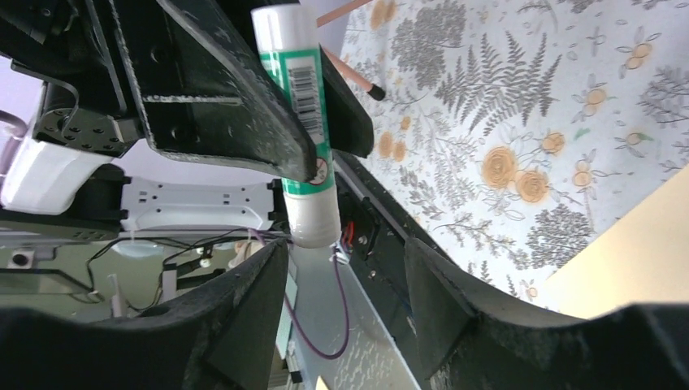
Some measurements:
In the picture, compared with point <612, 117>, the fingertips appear lower.
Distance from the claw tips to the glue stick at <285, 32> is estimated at 8.4 cm.
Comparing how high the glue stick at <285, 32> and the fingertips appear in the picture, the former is higher.
